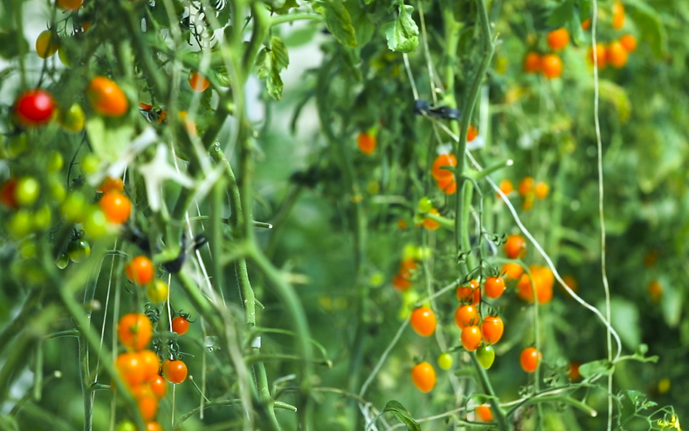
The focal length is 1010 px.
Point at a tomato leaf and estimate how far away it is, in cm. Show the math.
Pixel: (272, 66)
Edge pixels: (272, 97), (274, 36)
Size in pixels = √((274 − 272)² + (97 − 36)²) = 61 px
Actual size ≈ 5.5 cm
Distance = focal length × actual size ÷ size in pixels = 1010 × 5.5 ÷ 61 = 91.1 cm
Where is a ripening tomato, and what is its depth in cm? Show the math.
Pixel: (107, 97)
Edge pixels: (91, 80), (123, 114)
Size in pixels = √((123 − 91)² + (114 − 80)²) = 47 px
Actual size ≈ 3.2 cm
Distance = focal length × actual size ÷ size in pixels = 1010 × 3.2 ÷ 47 = 68.8 cm
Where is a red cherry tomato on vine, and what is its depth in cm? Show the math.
Pixel: (34, 108)
Edge pixels: (14, 116), (54, 99)
Size in pixels = √((54 − 14)² + (116 − 99)²) = 43 px
Actual size ≈ 2.8 cm
Distance = focal length × actual size ÷ size in pixels = 1010 × 2.8 ÷ 43 = 65.8 cm
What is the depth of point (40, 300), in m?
0.715
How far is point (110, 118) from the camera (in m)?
0.697
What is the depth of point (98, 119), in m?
0.693
